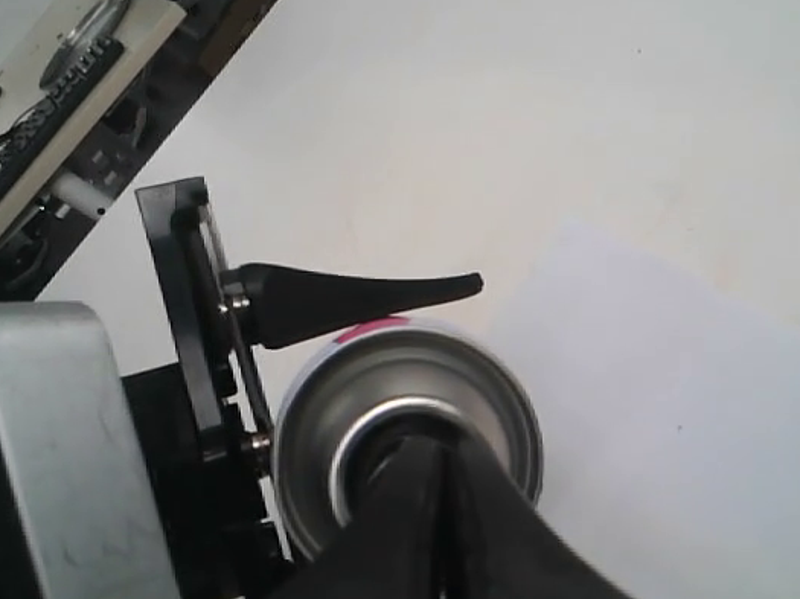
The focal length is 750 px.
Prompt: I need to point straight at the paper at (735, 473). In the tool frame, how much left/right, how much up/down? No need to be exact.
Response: 10 cm right / 7 cm down

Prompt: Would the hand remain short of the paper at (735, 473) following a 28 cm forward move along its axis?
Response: No

